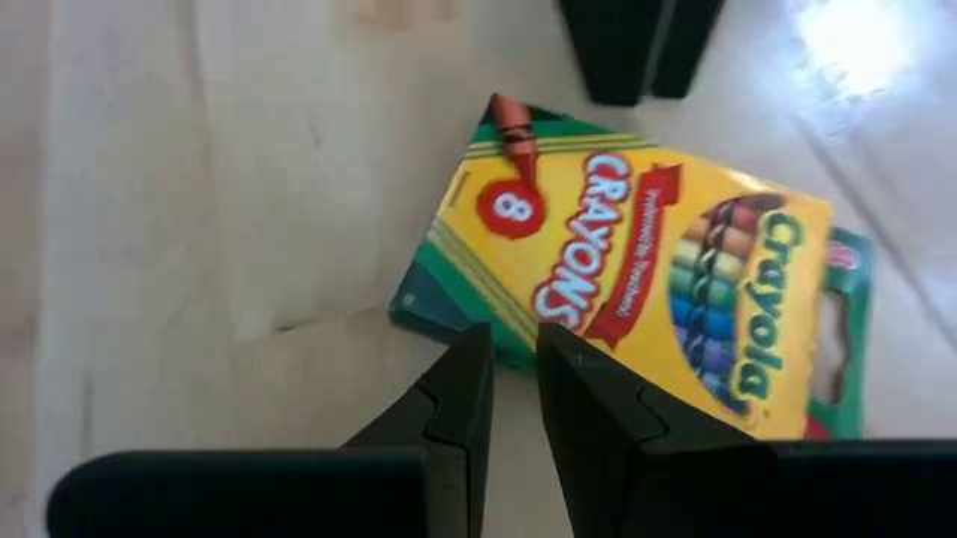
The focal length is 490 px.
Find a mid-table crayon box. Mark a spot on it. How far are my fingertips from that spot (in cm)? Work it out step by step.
Where the fingertips would meet: at (523, 348), depth ≈ 10.9 cm
Mid-table crayon box: at (600, 233), depth ≈ 12.4 cm
Forward = object depth - fingertip depth = 12.4 - 10.9 = 1.5 cm
Right of the fingertips ≈ 2.1 cm
Down from the fingertips ≈ -2.7 cm
Distance = sqrt(forward^2 + right^2 + down^2) = sqrt(1.5^2 + 2.1^2 + (-2.7)^2) = 3.7 cm
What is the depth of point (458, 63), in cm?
16.0
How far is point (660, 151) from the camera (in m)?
0.135
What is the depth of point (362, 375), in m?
0.119
